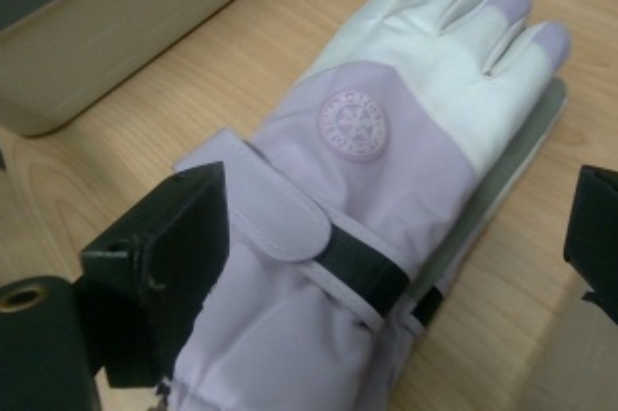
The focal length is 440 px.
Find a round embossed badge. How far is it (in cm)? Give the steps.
Position in the image: (353, 123)
Endpoints: (322, 109), (385, 140)
Span in the image = sqrt((385 - 322)**2 + (140 - 109)**2) = 70 px
True span ~ 2.8 cm
Depth = focal length * true span / span in the image = 440 * 2.8 / 70 = 17.6 cm
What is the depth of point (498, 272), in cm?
20.6
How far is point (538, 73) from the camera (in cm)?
18.5
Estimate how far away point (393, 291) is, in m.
0.15
